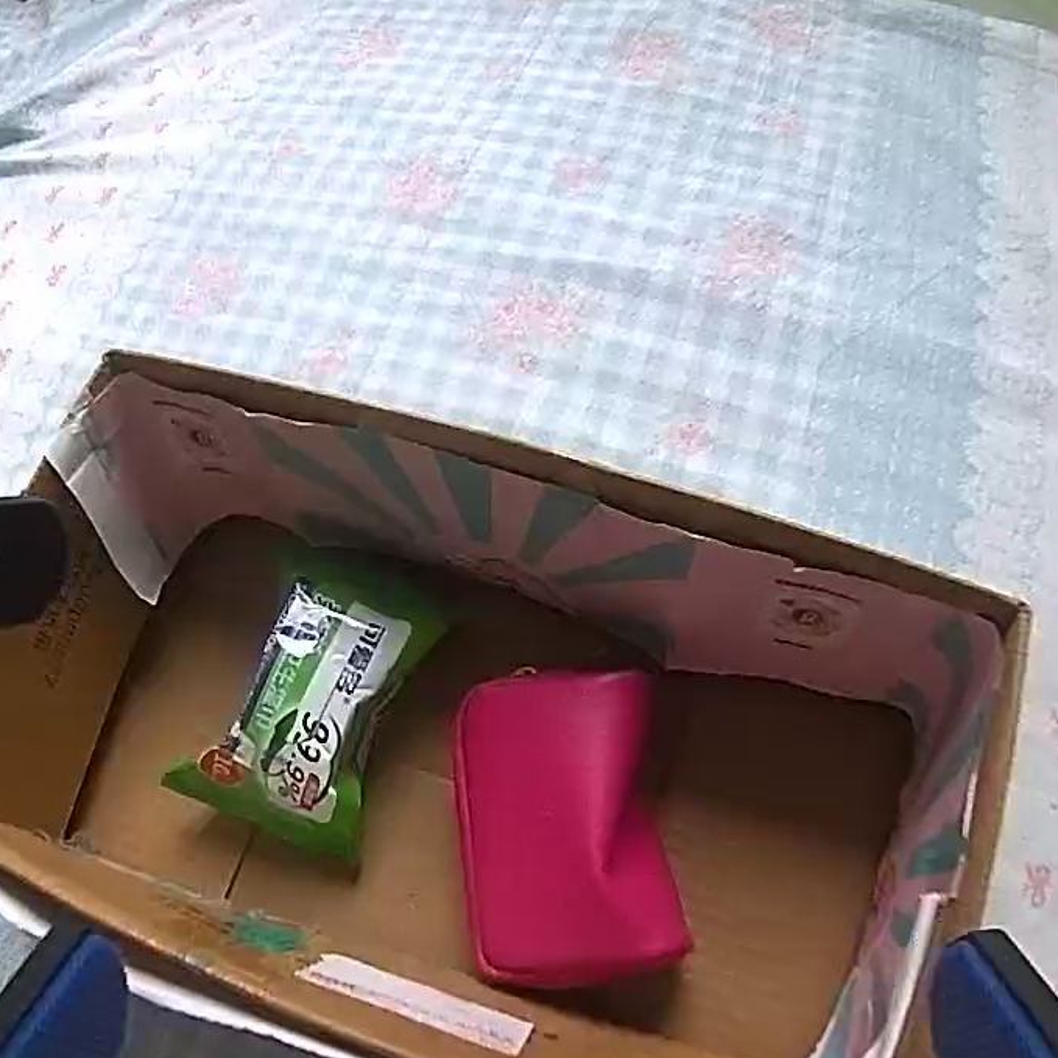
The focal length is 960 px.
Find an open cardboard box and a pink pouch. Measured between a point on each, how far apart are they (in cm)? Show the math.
Open cardboard box: pixel (3, 754), depth ≈ 30.2 cm
Pink pouch: pixel (557, 831), depth ≈ 29.0 cm
Difference in the image plane ≈ 19.4 cm
Depth difference = 30.2 − 29.0 = 1.2 cm
Distance = √(difference in the image plane² + depth difference²) = √(19.4² + 1.2²) = 19.4 cm
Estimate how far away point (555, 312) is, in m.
0.409
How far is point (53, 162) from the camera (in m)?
0.504
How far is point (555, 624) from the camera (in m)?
0.357
